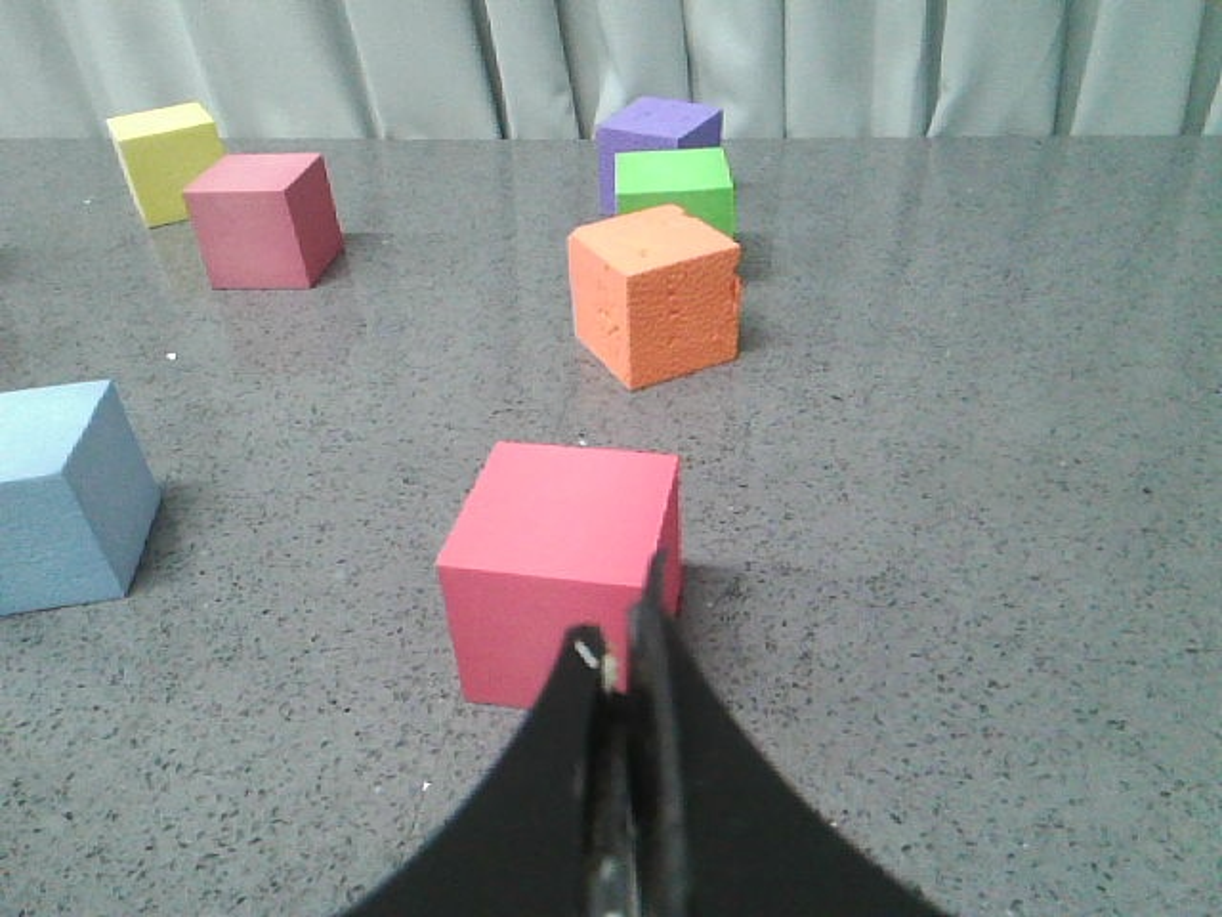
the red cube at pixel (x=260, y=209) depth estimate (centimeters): 53
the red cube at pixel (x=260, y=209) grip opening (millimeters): 81
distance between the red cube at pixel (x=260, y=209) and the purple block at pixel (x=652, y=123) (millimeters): 236
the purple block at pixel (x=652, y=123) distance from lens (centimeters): 58
